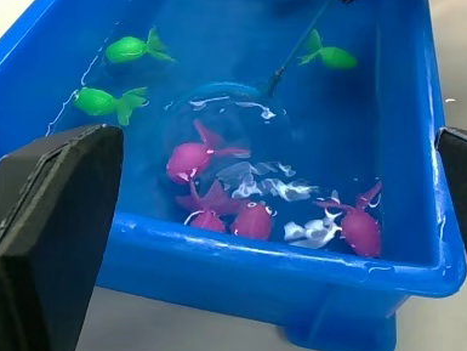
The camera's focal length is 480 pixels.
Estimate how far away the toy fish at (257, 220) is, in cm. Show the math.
Physical size ≈ 1.6 cm
Opposite edges: (235, 218), (270, 222)
Size in the image = √((270 − 235)² + (222 − 218)²) = 35 px
Distance from the camera = focal length × physical size ÷ size in the image = 480 × 1.6 ÷ 35 = 21.9 cm
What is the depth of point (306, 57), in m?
0.300
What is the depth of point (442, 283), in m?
0.150
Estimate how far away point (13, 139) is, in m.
0.210
